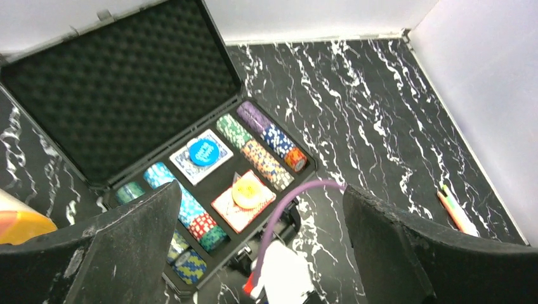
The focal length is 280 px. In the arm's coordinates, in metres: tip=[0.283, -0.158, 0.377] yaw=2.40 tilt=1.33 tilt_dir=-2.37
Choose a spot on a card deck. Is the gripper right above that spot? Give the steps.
Card deck: pixel (184, 165)
Going straight down, the gripper lands at: (214, 251)
Gap right in the image ≈ -0.062 m
Gap up in the image ≈ 0.134 m
Image right, in the arm's axes = (cos(yaw), sin(yaw)) = (cos(2.40), sin(2.40)) = (-0.737, 0.675)
Image up, in the arm's axes = (-sin(yaw), cos(yaw)) = (-0.675, -0.737)
Move = gap right × image right + gap up × image up = -0.062 × (-0.737, 0.675) + 0.134 × (-0.675, -0.737) = (-0.045, -0.141) m
New position = tip + move = (0.283, -0.158) + (-0.045, -0.141) = (0.238, -0.299) m
Length of the move = √((-0.045)² + (-0.141)²) = 0.148 m
Lined up (within 0.02 m)? 0.148 ≥ 0.02, so no
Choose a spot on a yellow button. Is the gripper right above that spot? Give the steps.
Yellow button: pixel (248, 194)
Going straight down, the gripper lands at: (214, 251)
Gap right in the image ≈ 0.045 m
Gap up in the image ≈ 0.087 m
Image right, in the arm's axes = (cos(yaw), sin(yaw)) = (cos(2.40), sin(2.40)) = (-0.737, 0.675)
Image up, in the arm's axes = (-sin(yaw), cos(yaw)) = (-0.675, -0.737)
Move = gap right × image right + gap up × image up = 0.045 × (-0.737, 0.675) + 0.087 × (-0.675, -0.737) = (-0.092, -0.034) m
New position = tip + move = (0.283, -0.158) + (-0.092, -0.034) = (0.191, -0.192) m
Length of the move = √((-0.092)² + (-0.034)²) = 0.098 m
Lined up (within 0.02 m)? 0.098 ≥ 0.02, so no
